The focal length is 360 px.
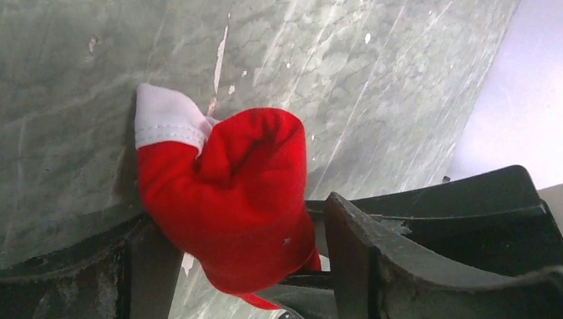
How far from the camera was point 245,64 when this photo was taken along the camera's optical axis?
146 millimetres

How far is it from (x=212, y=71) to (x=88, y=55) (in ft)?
0.15

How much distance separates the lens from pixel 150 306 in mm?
109

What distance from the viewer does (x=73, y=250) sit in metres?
0.08

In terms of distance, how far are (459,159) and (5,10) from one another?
2.431 ft

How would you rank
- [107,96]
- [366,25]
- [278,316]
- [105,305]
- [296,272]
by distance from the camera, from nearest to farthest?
[105,305]
[107,96]
[296,272]
[366,25]
[278,316]

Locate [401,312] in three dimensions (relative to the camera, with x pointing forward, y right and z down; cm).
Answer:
(6.6, 2.1, 2.7)

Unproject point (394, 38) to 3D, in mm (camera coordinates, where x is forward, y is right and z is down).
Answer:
(250, 78, -83)

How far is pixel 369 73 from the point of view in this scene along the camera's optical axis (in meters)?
0.24

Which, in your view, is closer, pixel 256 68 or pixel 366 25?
pixel 256 68

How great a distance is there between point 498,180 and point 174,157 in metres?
0.14

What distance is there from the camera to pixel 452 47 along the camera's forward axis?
0.37 metres

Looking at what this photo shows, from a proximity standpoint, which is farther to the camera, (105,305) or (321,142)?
(321,142)

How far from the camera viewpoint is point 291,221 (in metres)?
0.12

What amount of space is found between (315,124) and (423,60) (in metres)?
0.16

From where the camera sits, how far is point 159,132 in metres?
0.11

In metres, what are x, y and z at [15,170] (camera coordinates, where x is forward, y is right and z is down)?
(0.093, -0.072, 0.003)

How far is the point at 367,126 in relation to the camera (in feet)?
0.91

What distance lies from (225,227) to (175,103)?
0.142 feet

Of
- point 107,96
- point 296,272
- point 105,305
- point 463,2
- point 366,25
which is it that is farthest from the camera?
point 463,2

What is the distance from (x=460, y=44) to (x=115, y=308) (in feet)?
1.35

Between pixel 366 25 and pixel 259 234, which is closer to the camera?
pixel 259 234

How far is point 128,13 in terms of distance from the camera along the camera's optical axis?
0.328 feet
